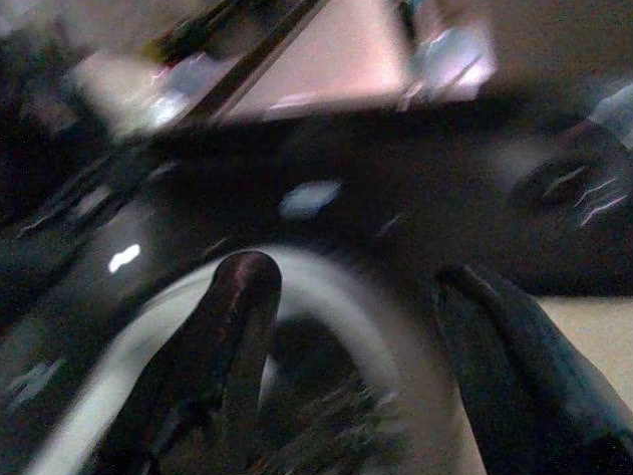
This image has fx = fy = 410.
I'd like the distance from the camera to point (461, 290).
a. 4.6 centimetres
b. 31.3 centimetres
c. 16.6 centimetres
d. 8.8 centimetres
d
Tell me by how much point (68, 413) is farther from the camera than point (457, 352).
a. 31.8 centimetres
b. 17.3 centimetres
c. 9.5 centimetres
a
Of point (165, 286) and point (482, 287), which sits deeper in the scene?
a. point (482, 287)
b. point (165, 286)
b
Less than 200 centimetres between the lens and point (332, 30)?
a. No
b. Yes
b
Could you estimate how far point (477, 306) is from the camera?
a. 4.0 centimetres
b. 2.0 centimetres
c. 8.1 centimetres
c
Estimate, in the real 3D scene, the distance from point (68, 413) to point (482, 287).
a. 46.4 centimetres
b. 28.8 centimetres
a
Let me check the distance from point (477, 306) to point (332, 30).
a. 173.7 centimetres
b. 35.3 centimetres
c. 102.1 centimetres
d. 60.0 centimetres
c
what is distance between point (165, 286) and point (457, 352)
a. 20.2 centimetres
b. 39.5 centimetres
b
